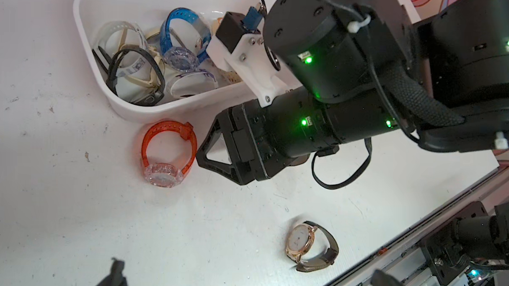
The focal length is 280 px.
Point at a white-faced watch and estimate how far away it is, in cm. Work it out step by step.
Location: (302, 233)
Edges: (295, 225), (324, 267)
Size in pixels = sqrt((324 - 295)^2 + (267 - 225)^2) = 51 px
Real size: about 6.2 cm
Depth = focal length * real size / size in pixels = 280 * 6.2 / 51 = 34.0 cm
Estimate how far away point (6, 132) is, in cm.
28.8
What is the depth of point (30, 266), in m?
0.261
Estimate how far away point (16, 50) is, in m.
0.317
